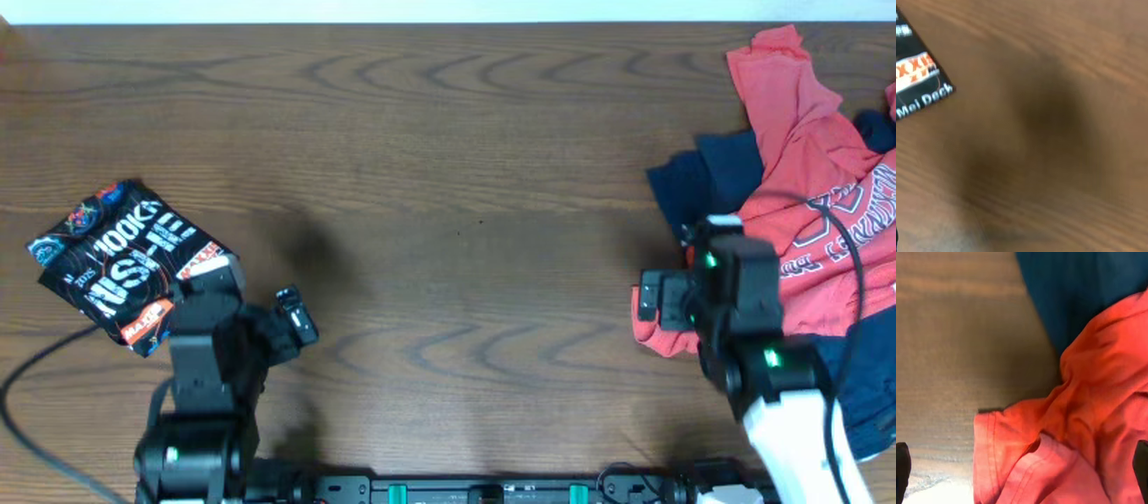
### So how far is the spot at <958, 133> from the spot at <1041, 187>? (in m) Answer in JSON.
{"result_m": 0.097}

### Identify the one closer to the camera: the spot at <991, 35> or the spot at <943, 202>. Answer in JSON.
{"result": "spot at <943, 202>"}

### In this picture, how far from the camera is the spot at <958, 133>? (in m) Answer in JSON.
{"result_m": 0.273}

